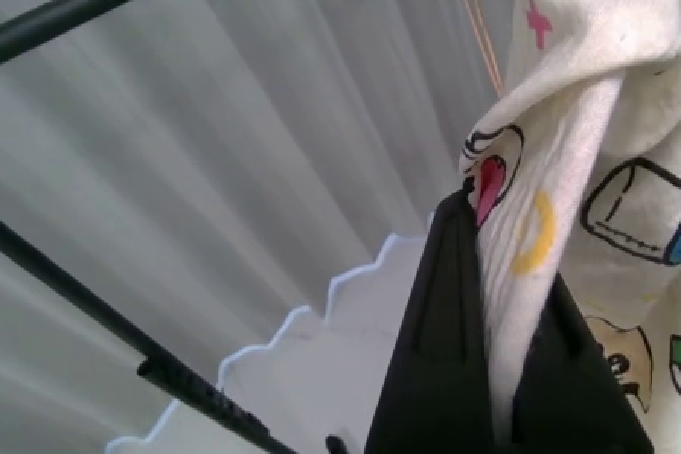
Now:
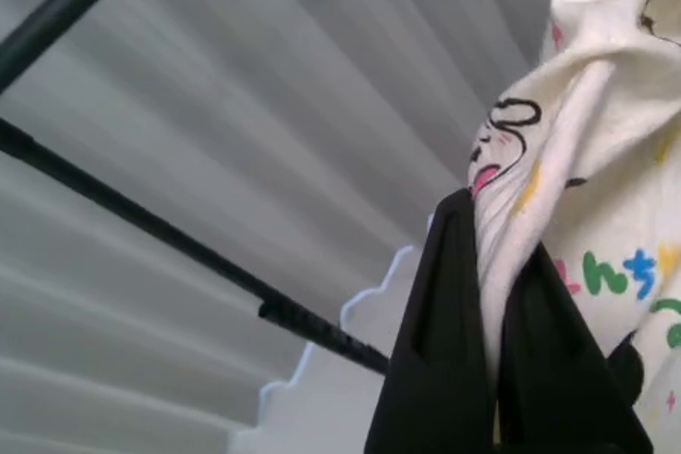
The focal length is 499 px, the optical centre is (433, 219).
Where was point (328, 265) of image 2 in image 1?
[216, 316]
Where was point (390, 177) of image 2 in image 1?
[299, 236]
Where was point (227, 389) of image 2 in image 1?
[68, 442]
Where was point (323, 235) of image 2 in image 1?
[218, 284]
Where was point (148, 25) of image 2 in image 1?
[75, 45]
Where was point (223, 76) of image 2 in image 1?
[145, 110]
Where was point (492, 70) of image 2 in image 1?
[415, 152]
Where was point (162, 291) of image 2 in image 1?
[16, 323]
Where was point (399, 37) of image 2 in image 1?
[333, 106]
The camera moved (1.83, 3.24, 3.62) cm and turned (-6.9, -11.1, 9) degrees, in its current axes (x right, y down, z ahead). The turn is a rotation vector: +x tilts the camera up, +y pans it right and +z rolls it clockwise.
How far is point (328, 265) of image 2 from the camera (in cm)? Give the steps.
Same point in image 1: (216, 316)
Lens distortion: small
Without the rotation = (216, 316) rotated by (6.9, 11.1, -9) degrees = (337, 274)
Parallax in x = 337 - 328 = 9 px, too small to triangulate
Depth ≈ 147.0 cm
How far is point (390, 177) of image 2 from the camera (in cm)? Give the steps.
Same point in image 1: (299, 236)
Lens distortion: small
Without the rotation = (299, 236) rotated by (6.9, 11.1, -9) degrees = (398, 189)
Parallax in y = 189 - 177 = 12 px
Pixels from centre = 189 - 219 = -30 px
Depth = (focal length * move down - pixels from centre * move ahead) / parallax = (499 * 3.24 - (-30) * 3.62) / 12 = (1616.76 - (-108.6)) / 12 = 1725.36 / 12 = 143.8 cm
